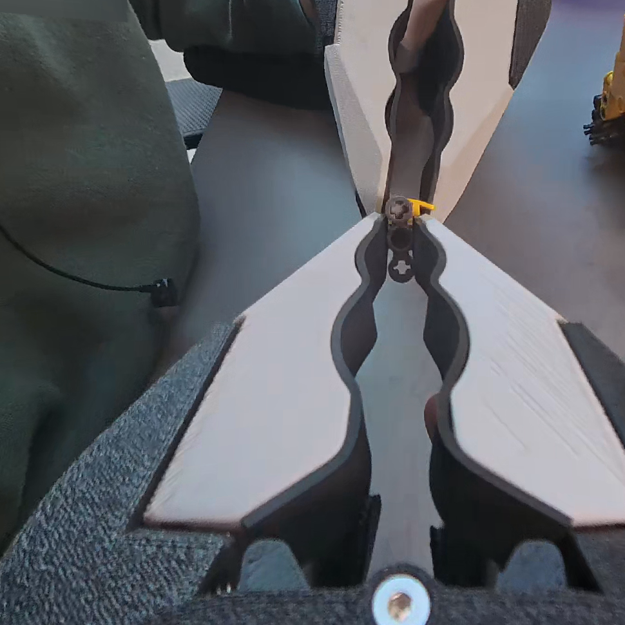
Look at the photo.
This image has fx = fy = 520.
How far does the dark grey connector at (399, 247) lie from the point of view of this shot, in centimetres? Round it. 15 centimetres or so.
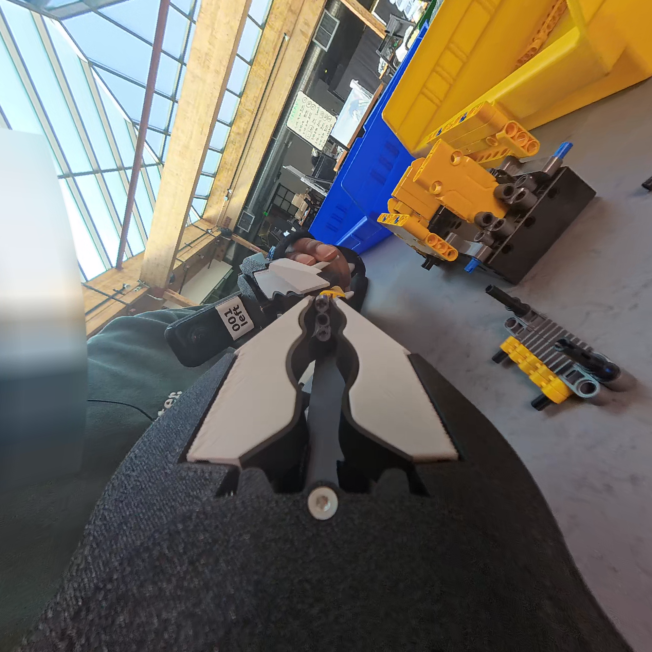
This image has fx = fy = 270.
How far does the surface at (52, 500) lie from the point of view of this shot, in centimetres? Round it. 20 centimetres or so.
